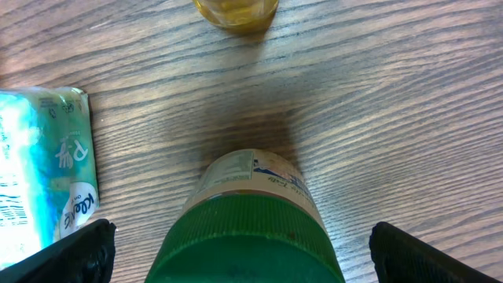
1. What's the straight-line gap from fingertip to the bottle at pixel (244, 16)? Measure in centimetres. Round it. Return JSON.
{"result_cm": 9}
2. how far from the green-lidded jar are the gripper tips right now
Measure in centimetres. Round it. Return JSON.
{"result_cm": 3}
